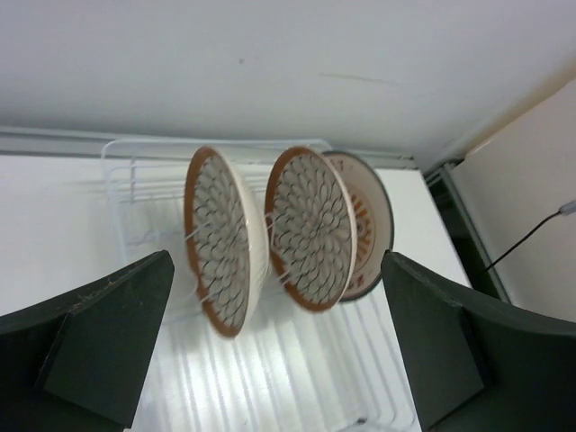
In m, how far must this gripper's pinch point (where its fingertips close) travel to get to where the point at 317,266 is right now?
0.304

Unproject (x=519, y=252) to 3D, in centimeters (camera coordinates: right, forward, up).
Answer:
(54.0, 82.6, -8.5)

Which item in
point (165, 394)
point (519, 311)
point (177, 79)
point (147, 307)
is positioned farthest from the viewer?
point (177, 79)

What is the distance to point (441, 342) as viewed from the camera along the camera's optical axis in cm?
9.2

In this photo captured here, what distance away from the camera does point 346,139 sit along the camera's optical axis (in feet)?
2.453

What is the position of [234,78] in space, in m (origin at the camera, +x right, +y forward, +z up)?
(-0.084, 0.520, 0.204)

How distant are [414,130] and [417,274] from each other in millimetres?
745

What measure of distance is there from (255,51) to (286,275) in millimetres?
317

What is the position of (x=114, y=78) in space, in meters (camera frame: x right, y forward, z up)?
(-0.235, 0.465, 0.183)

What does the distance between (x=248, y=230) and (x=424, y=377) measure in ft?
0.724

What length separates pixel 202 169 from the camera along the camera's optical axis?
401mm

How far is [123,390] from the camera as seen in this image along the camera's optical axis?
0.105 metres

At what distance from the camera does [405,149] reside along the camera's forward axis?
857 mm

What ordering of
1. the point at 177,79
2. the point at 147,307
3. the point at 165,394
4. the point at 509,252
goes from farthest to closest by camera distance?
the point at 509,252
the point at 177,79
the point at 165,394
the point at 147,307

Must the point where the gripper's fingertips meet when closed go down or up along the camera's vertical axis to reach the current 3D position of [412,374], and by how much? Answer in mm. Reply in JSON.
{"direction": "down", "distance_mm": 33}

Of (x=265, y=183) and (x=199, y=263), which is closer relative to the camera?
(x=199, y=263)

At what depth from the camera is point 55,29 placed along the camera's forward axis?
38.9cm

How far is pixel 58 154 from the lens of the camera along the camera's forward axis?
47.2 centimetres

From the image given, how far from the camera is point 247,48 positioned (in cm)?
47.8

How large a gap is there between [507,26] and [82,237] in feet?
2.330

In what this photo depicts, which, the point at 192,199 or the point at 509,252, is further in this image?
the point at 509,252

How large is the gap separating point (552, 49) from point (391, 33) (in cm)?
36.6

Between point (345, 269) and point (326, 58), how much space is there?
1.084 feet

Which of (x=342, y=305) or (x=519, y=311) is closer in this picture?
(x=519, y=311)

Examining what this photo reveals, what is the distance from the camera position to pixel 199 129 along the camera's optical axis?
23.31 inches

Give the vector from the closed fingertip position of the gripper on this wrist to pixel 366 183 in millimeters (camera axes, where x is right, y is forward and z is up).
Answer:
(98, 279, 59)

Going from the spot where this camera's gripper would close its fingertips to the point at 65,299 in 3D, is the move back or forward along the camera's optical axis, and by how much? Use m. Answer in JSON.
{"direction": "back", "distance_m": 0.057}
